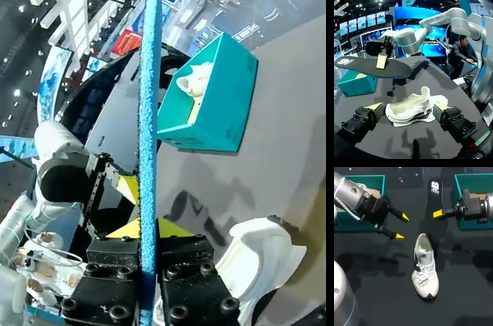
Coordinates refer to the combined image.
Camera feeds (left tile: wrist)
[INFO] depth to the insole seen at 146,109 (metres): 0.068
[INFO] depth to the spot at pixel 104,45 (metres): 5.583
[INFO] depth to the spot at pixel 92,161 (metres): 0.261
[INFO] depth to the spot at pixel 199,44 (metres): 4.648
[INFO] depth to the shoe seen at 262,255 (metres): 0.166
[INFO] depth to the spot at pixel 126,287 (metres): 0.061
